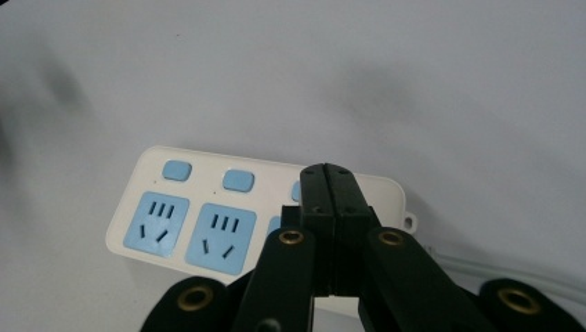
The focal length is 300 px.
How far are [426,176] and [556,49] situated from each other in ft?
0.41

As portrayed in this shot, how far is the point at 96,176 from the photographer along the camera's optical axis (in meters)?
0.24

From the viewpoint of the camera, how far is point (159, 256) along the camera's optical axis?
0.545 feet

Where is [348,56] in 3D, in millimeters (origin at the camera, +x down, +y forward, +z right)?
(-85, 233, 44)

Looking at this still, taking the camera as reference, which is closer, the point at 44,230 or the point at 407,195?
the point at 407,195

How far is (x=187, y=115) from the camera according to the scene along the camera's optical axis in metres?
0.24

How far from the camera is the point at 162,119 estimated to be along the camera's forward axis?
245mm

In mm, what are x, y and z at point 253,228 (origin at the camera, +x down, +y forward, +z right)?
(34, 162, -21)

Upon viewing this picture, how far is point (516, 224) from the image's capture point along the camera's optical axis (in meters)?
0.16

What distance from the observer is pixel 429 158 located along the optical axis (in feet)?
0.62

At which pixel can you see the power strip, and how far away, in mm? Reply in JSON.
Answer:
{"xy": [206, 215], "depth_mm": 170}

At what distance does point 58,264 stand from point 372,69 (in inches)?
10.48

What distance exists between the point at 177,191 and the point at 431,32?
0.702ft

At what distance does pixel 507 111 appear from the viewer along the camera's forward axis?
0.619ft

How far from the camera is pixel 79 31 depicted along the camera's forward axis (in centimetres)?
31.8

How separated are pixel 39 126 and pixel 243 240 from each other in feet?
0.80

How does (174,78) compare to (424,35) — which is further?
(174,78)
